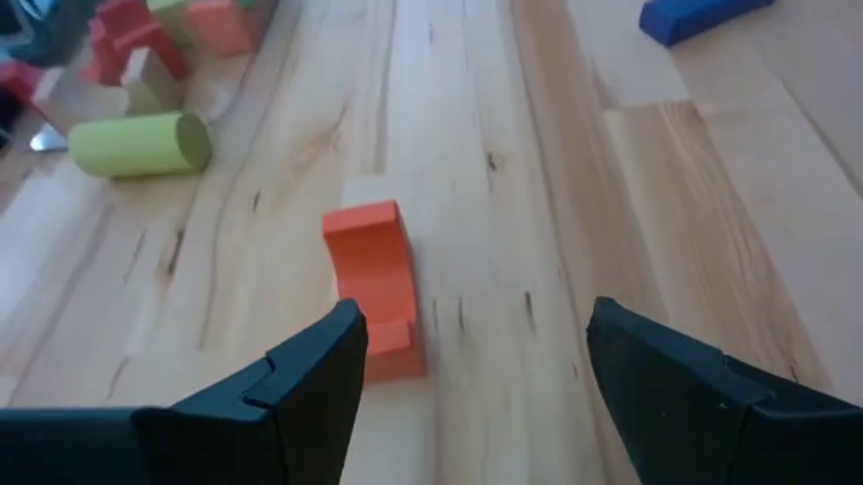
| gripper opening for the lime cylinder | 0.029m. |
